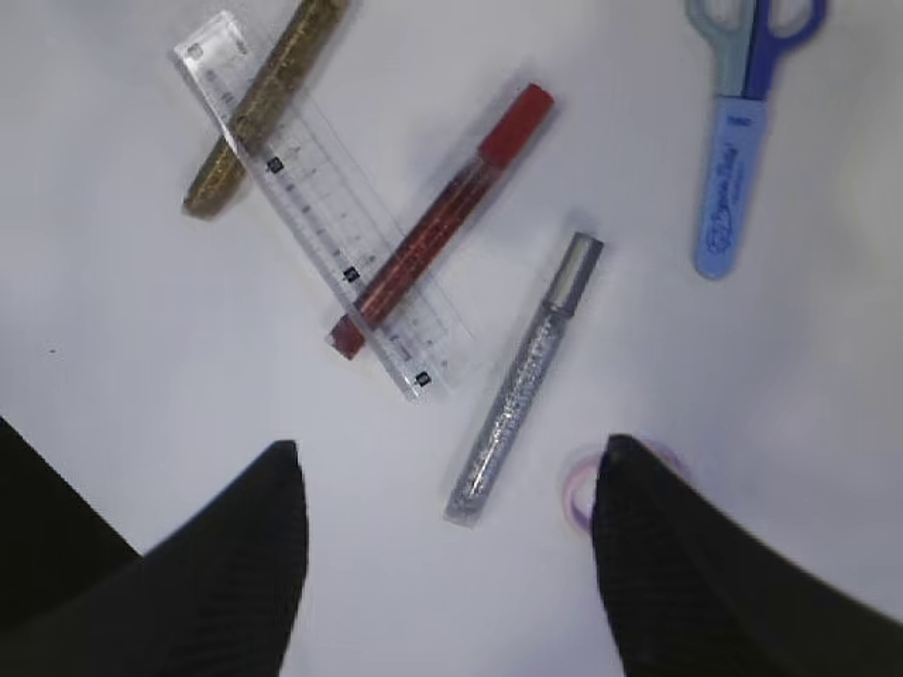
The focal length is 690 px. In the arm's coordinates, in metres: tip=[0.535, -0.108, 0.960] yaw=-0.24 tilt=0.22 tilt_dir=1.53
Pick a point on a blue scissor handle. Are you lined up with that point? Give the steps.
Blue scissor handle: at (769, 48)
Going straight down, the gripper lands at: (457, 287)
Offset right in the picture ≈ 0.117 m
Offset up in the picture ≈ 0.093 m
Picture right, in the arm's axes = (cos(yaw), sin(yaw)) = (cos(-0.24), sin(-0.24)) = (0.971, -0.238)
Picture up, in the arm's axes = (-sin(yaw), cos(yaw)) = (0.238, 0.971)
Move = offset right * picture right + offset up * picture up = 0.117 * (0.971, -0.238) + 0.093 * (0.238, 0.971) = (0.136, 0.062) m
Target = tip + move = (0.535, -0.108) + (0.136, 0.062) = (0.671, -0.046) m
Distance to move = sqrt(0.136^2 + 0.062^2) = 0.149 m
Lined up (within 0.02 m)? 0.149 >= 0.02, so no
